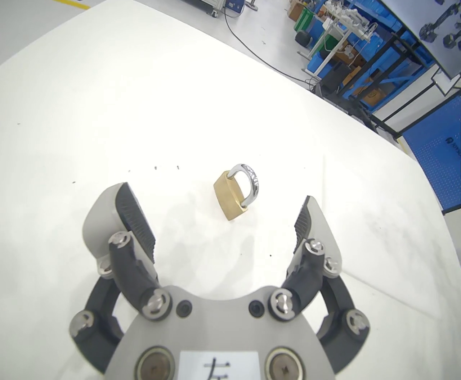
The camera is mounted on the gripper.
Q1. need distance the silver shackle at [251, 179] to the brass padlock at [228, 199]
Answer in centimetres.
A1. Somewhere around 4.1 centimetres.

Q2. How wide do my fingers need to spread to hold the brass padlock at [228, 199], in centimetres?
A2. 4.0 centimetres wide.

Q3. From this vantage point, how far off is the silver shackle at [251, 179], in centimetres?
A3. About 14.4 centimetres from the camera.

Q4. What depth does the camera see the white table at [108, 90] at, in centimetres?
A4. It's about 19.9 centimetres away.

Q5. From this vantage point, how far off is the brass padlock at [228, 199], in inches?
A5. 6.9 inches or so.

